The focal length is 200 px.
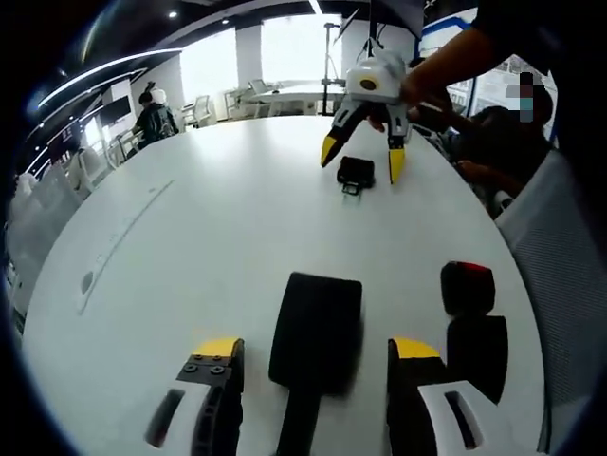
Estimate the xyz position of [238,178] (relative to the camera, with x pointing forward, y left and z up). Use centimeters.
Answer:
(27.3, 11.0, 9.5)

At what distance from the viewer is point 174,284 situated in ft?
0.498

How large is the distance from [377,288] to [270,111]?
6.838 feet

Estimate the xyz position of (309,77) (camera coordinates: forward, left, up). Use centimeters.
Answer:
(293.3, 5.4, 319.6)

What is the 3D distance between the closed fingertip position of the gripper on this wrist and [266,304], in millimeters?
49

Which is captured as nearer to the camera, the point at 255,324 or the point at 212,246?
the point at 255,324

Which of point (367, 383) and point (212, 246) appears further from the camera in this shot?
point (212, 246)

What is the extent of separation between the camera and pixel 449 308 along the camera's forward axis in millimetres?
131

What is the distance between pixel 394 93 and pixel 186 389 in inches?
13.36

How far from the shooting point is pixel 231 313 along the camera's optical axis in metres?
0.138

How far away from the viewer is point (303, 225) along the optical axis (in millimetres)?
202

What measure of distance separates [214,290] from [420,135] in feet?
2.085

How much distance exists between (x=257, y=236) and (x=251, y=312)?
0.079 metres

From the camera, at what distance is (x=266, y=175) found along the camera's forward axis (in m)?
0.275

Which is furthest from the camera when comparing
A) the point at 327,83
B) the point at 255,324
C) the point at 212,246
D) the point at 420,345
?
the point at 327,83

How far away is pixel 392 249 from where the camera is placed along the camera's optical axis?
0.591ft

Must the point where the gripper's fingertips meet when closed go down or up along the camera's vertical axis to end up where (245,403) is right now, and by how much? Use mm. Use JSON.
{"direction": "down", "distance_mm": 45}

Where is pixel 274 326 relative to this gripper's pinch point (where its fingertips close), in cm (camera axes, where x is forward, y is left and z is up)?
(1.7, 3.0, -0.1)

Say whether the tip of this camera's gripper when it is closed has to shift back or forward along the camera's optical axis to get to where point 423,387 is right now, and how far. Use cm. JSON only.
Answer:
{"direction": "back", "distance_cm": 6.1}

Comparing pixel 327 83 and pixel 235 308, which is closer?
pixel 235 308

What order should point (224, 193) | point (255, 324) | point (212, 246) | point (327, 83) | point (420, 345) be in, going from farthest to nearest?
1. point (327, 83)
2. point (224, 193)
3. point (212, 246)
4. point (255, 324)
5. point (420, 345)

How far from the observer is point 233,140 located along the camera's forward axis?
41.5cm

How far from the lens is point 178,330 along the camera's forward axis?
0.124 meters

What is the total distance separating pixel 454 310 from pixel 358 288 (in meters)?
0.089

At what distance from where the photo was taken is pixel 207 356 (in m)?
0.077

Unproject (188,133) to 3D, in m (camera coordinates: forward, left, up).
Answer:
(0.574, 0.472, 0.414)

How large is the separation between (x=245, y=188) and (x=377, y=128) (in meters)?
0.241
